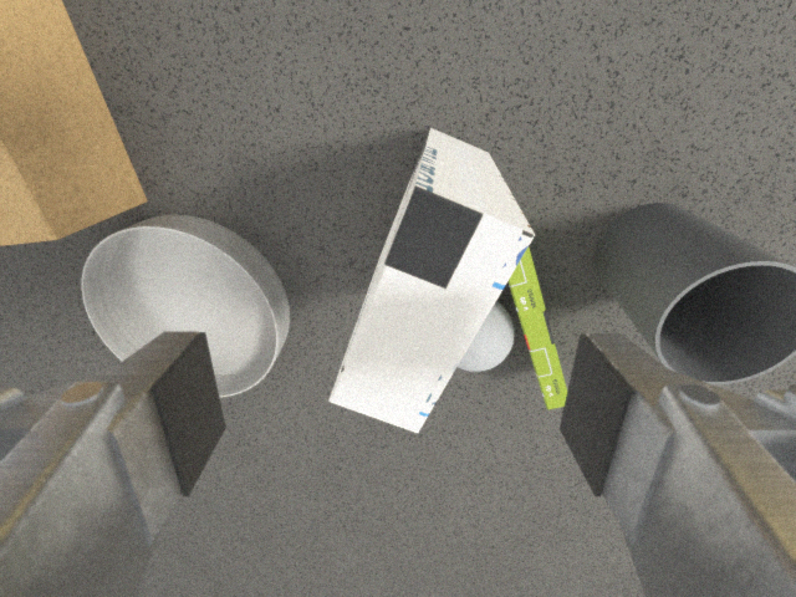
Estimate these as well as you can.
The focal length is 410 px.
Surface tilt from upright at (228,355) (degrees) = 90
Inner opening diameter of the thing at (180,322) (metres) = 0.116
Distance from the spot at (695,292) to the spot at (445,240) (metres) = 0.175
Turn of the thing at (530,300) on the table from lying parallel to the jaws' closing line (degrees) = 68
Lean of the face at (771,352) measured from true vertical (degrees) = 0
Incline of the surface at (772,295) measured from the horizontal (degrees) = 90
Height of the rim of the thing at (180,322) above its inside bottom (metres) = 0.021
